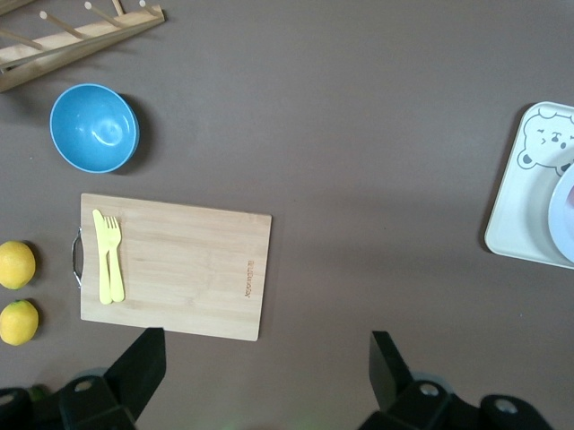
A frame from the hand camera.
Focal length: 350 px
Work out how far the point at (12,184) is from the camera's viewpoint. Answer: It's 604 millimeters away.
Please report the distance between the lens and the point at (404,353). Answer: Around 660 millimeters.
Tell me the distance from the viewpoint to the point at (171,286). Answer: Around 625 millimeters.
